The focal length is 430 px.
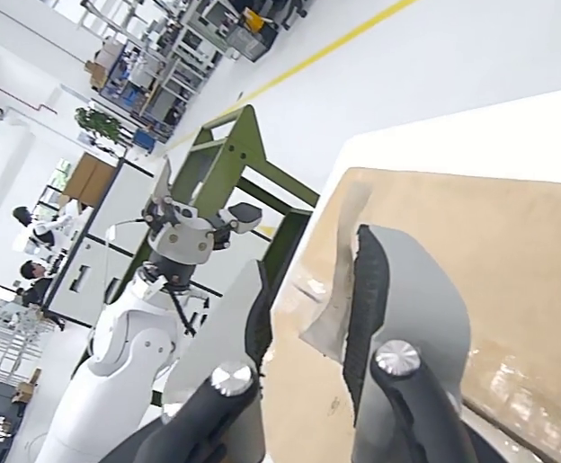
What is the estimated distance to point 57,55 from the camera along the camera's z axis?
5435mm

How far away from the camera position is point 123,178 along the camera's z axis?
5.859ft

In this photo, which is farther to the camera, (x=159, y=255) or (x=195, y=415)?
(x=159, y=255)

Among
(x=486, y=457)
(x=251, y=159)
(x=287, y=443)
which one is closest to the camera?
(x=486, y=457)

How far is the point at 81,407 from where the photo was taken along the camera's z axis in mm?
500

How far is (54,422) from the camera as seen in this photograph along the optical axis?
0.519 meters

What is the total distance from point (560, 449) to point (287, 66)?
12.770 feet

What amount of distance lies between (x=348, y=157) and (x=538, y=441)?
63.2cm

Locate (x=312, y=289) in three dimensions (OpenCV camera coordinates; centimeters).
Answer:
(2.3, 4.7, 35.2)

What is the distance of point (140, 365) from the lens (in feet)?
1.710

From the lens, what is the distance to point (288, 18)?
14.228 ft

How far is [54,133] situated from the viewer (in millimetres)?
6254

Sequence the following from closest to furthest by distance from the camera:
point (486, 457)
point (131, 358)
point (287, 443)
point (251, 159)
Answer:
point (486, 457)
point (287, 443)
point (131, 358)
point (251, 159)

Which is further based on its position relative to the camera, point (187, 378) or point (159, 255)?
point (159, 255)

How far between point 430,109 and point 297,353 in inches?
66.01

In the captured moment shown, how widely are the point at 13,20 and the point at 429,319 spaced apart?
651.9 cm

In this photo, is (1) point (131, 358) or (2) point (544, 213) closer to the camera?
(2) point (544, 213)

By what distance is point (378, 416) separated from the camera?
8.2 centimetres

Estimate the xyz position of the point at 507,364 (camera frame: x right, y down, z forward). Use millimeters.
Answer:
(103, 61, 185)

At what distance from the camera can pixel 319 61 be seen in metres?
3.148

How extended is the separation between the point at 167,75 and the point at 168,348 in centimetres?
577.0

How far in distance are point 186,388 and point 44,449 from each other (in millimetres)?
540

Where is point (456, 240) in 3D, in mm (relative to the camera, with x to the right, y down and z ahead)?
(102, 5, 247)
